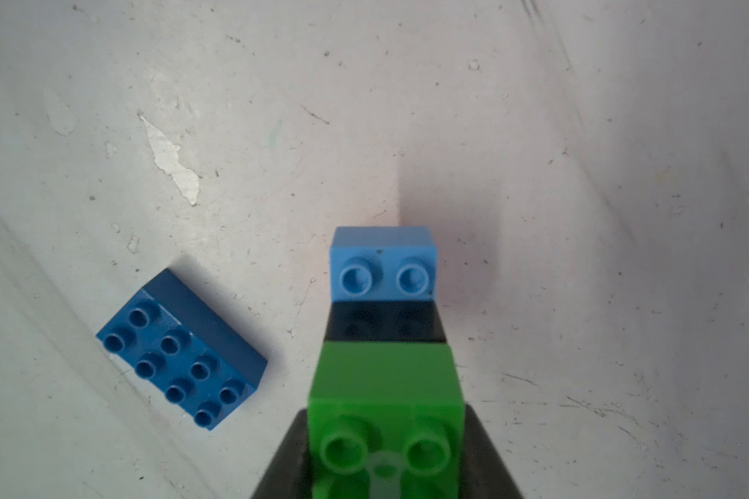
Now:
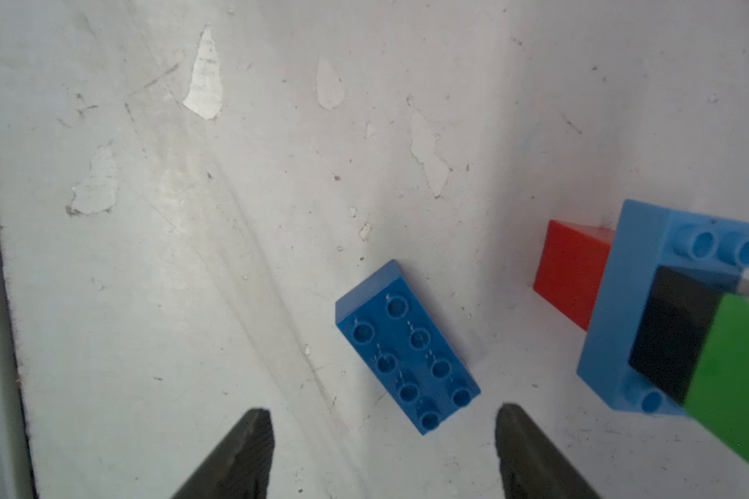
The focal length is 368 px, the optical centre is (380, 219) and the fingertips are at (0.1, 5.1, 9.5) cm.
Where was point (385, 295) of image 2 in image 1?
[130, 307]
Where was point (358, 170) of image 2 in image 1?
[110, 188]
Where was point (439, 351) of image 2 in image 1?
[203, 353]
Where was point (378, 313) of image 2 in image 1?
[126, 324]
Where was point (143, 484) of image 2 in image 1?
[5, 474]
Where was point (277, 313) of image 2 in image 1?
[73, 324]
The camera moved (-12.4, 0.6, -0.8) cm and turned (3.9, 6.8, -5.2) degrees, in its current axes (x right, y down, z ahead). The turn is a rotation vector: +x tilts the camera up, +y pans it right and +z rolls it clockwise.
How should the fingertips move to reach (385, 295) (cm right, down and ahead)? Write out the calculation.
Match in image 1: (130, 307)
Lens distortion: small
With the camera's turn undone = (130, 307) rotated by (-3.9, -6.8, 5.2) degrees = (45, 316)
Shift in x = 45 − 385 = -340 px
Pixels from centre = 45 − 380 = -335 px
Depth = (focal length × move right − pixels from centre × move ahead) ÷ shift = (368 × (-12.4) − (-335) × (-0.8)) ÷ (-340) = (-4563.2 − 268) ÷ (-340) = -4831.2 ÷ (-340) = 14.2 cm
Right of the camera ≈ 0.2 cm
Down from the camera ≈ 2.7 cm
Offset = (right, down, depth) − fingertips = (0.2, 2.7, 14.2) − (0.1, 5.1, 9.5) = (0.1, -2.4, 4.7) cm
If I closed now, would that point be between the fingertips? no
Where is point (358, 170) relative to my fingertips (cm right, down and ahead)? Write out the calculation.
Match in image 1: (110, 188)
Lens distortion: small
With the camera's turn undone = (110, 188) rotated by (-3.9, -6.8, 5.2) degrees = (41, 182)
Shift in x = 41 − 358 = -317 px
Pixels from centre = 41 − 380 = -339 px
Depth = (focal length × move right − pixels from centre × move ahead) ÷ shift = (368 × (-12.4) − (-339) × (-0.8)) ÷ (-317) = (-4563.2 − 271.2) ÷ (-317) = -4834.4 ÷ (-317) = 15.3 cm
Right of the camera = (x − centre x) × depth ÷ focal length = (358 − 380) × 15.3 ÷ 368 = -0.9 cm
Down from the camera = (y − centre y) × depth ÷ focal length = (170 − 219) × 15.3 ÷ 368 = -2.0 cm
Offset = (right, down, depth) − fingertips = (-0.9, -2.0, 15.3) − (0.1, 5.1, 9.5) = (-1.0, -7.1, 5.8) cm
If I closed now, would that point be between the fingertips? no
